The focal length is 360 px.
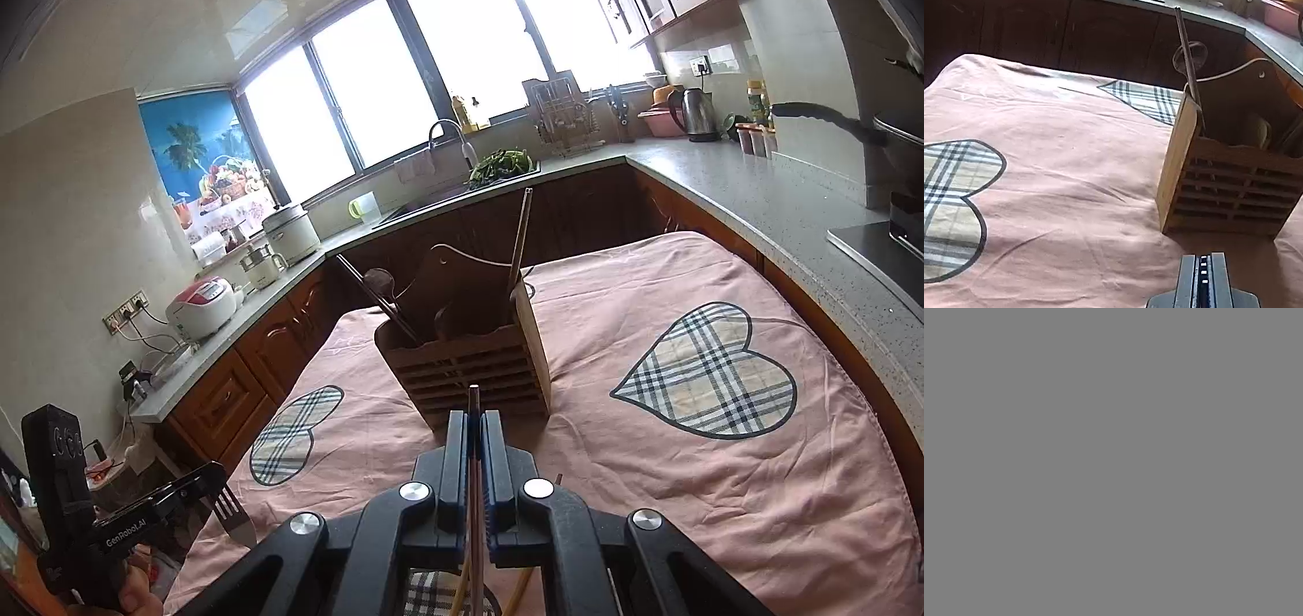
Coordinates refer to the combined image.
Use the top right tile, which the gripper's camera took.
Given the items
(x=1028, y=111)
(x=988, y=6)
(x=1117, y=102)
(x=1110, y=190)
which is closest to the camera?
(x=1110, y=190)

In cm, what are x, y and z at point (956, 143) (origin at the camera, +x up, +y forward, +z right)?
(1.4, 41.7, -19.8)

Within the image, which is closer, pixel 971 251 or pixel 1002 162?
pixel 971 251

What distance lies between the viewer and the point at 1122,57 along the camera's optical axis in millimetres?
1432

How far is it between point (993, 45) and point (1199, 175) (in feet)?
4.224

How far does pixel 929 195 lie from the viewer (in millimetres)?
341

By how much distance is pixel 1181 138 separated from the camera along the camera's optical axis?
0.341 meters

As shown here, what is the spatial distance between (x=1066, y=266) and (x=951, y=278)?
104mm

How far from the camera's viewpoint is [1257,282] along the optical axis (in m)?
0.319

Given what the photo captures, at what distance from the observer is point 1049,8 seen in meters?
1.307

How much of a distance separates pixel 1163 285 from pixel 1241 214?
0.387 ft

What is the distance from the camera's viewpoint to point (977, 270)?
0.281m

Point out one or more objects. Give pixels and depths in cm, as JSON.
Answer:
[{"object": "pink tablecloth", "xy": [1053, 198], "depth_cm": 37.2}, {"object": "slatted wooden utensil holder", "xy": [1242, 178], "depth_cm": 33.2}]

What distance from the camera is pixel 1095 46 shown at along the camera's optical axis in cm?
140.3

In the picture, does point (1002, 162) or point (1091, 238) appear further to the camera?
point (1002, 162)

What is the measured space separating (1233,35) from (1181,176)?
1.222 metres

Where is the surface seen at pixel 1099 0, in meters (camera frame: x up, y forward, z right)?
(0.586, 1.296, -0.077)

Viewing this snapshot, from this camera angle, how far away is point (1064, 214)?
35.7 cm
